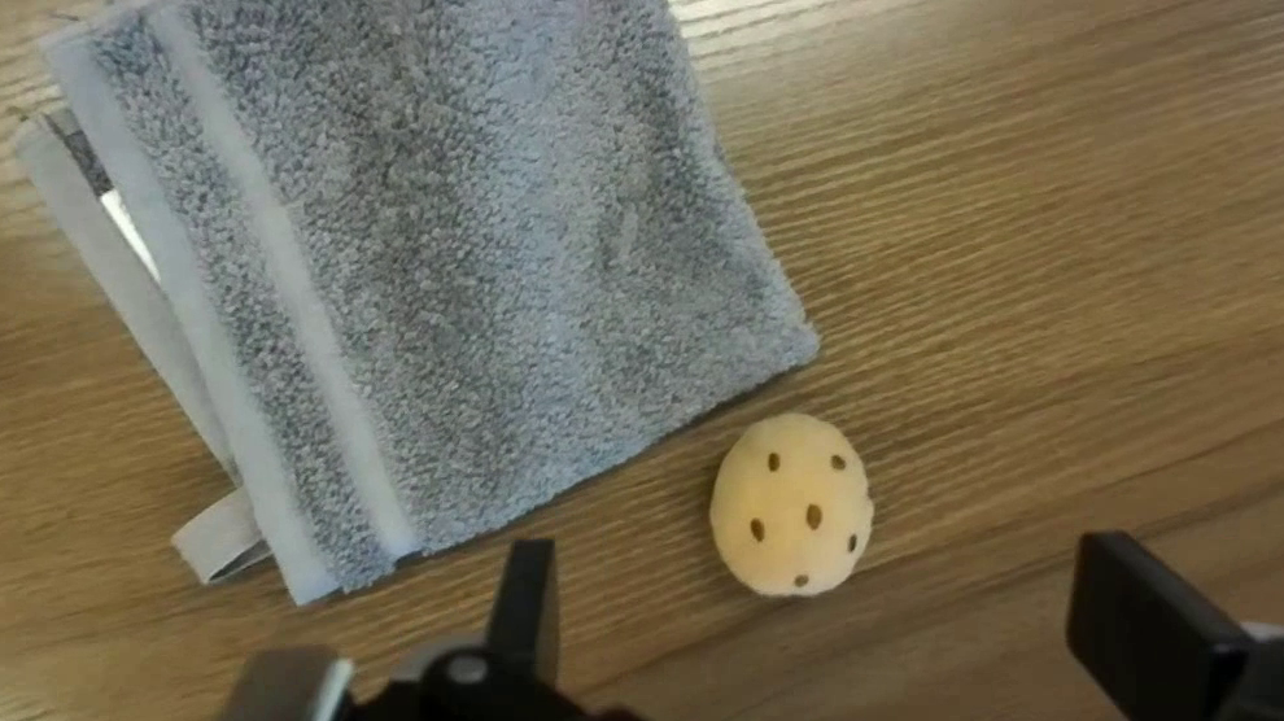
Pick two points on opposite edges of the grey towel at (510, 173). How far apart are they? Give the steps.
Real span ~ 16.2 cm
Edge pixels: (179, 322), (697, 90)
Span in pixels = sqrt((697 - 179)**2 + (322 - 90)**2) = 568 px
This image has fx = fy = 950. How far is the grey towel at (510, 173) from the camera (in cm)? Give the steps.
Distance from the camera = focal length * real span / span in pixels = 950 * 16.2 / 568 = 27.1 cm
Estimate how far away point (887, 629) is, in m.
0.316
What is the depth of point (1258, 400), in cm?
32.1
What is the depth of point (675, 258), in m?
0.286
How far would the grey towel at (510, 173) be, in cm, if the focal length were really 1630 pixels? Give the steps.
Distance from the camera = focal length * real span / span in pixels = 1630 * 16.2 / 568 = 46.5 cm
